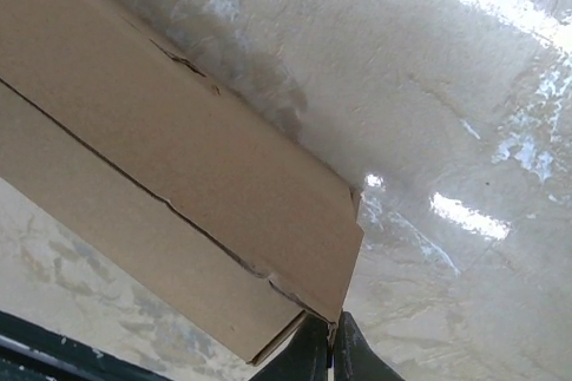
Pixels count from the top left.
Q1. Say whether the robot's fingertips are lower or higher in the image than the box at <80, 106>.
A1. lower

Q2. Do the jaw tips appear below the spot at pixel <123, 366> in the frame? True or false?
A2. false

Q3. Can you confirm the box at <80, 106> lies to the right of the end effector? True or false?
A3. false

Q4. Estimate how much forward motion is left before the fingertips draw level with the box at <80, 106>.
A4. 48 millimetres

